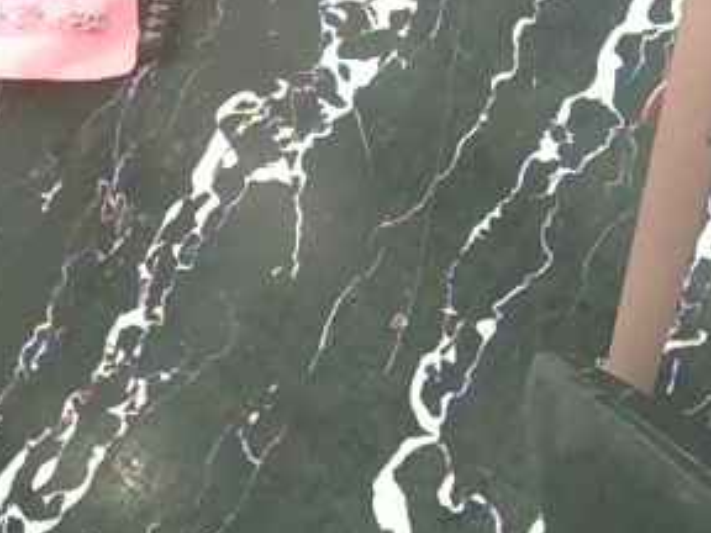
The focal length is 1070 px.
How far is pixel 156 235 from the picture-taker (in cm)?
45.0

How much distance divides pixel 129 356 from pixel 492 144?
16.8 centimetres

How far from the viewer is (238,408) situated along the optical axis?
40.9 centimetres

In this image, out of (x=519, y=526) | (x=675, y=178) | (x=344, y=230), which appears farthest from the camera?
(x=344, y=230)

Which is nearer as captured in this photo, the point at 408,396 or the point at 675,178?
the point at 675,178

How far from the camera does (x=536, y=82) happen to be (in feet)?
1.337

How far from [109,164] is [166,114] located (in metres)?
0.034

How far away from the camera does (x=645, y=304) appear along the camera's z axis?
10.66 inches

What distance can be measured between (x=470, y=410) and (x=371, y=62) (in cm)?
15.0

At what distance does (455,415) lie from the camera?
377 millimetres

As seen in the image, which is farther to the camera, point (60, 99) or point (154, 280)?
point (60, 99)

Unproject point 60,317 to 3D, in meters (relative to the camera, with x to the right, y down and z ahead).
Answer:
(-0.128, 0.022, 0.455)

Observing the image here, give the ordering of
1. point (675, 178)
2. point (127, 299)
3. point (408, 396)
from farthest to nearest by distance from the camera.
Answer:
1. point (127, 299)
2. point (408, 396)
3. point (675, 178)

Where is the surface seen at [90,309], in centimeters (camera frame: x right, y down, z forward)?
(-11.4, 1.8, 45.0)

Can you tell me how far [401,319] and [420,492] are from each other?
6.3 centimetres

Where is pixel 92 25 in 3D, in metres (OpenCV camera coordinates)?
(-0.121, -0.110, 0.477)

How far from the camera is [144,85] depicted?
1.574 ft

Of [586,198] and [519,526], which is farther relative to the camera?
[586,198]

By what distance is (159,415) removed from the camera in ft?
1.379

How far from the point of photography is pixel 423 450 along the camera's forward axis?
377 mm

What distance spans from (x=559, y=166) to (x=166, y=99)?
0.180 metres

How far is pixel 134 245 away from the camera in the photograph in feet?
1.486

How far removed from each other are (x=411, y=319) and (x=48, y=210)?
0.185m
